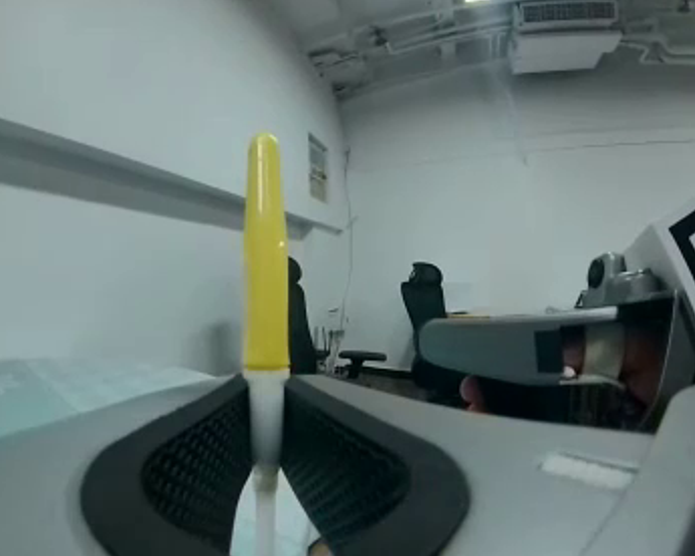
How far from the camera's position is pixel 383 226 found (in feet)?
10.35

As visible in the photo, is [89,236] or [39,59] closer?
[39,59]

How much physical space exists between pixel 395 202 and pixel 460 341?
308.2 centimetres

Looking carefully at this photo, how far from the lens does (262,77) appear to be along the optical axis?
5.623 ft

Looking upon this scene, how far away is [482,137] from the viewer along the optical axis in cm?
285.2

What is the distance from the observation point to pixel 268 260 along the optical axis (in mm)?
92

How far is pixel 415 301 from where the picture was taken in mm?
2155

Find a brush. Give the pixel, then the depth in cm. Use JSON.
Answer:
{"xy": [264, 244], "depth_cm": 9.2}

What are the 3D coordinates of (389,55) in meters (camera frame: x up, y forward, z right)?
(2.245, 2.697, 0.553)

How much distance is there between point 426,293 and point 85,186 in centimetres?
212.9

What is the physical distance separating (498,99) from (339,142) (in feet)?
5.68

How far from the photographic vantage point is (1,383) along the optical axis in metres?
0.47

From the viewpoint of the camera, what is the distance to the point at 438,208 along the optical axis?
3.01 meters

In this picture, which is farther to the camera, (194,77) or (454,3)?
(454,3)

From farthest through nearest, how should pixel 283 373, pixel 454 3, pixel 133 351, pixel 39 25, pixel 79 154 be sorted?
pixel 454 3, pixel 133 351, pixel 79 154, pixel 39 25, pixel 283 373

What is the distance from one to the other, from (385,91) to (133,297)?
322.9 centimetres

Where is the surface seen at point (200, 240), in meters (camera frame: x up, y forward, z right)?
(0.188, 1.484, -0.779)

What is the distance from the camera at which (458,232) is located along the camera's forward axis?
2.98m
